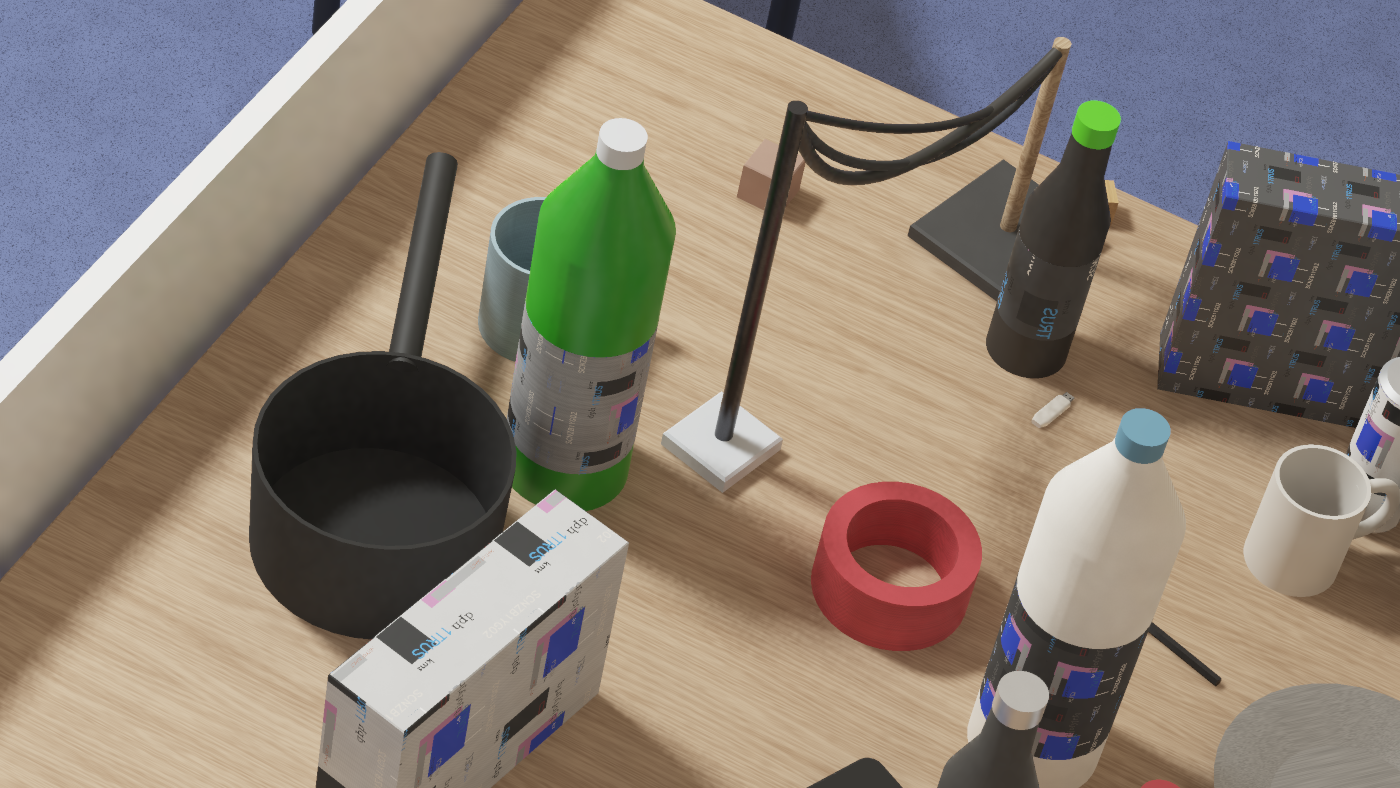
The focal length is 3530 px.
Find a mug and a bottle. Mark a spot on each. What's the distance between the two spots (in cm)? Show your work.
Mug: pixel (1312, 519), depth ≈ 237.1 cm
Bottle: pixel (1056, 252), depth ≈ 244.0 cm
Difference in the image plane ≈ 24.6 cm
Depth difference = 244.0 - 237.1 = 6.9 cm
Distance = √(difference in the image plane² + depth difference²) = √(24.6² + 6.9²) = 25.5 cm
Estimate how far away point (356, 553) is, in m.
2.22
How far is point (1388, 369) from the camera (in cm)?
240.0
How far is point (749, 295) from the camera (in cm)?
232.5
